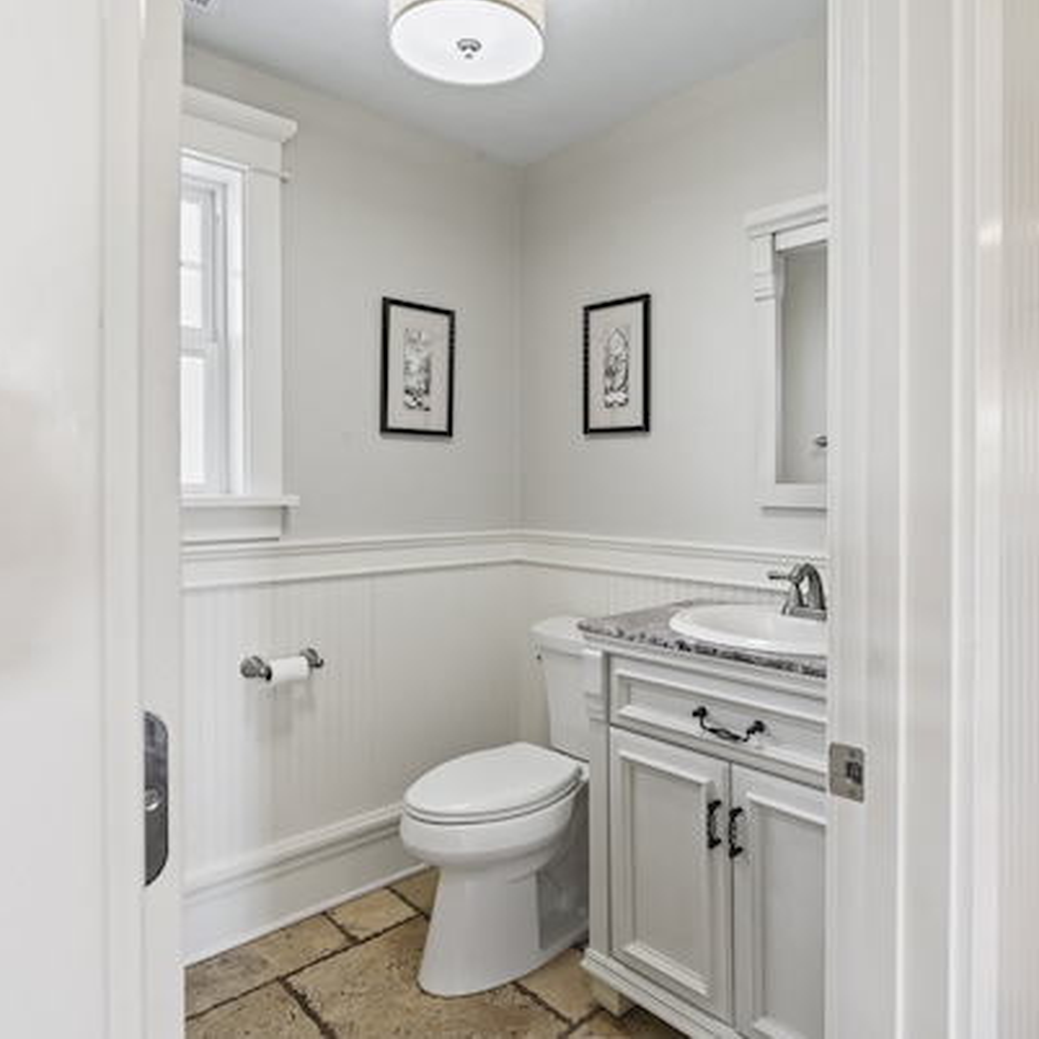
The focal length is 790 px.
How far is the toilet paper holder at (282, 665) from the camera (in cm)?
216.2
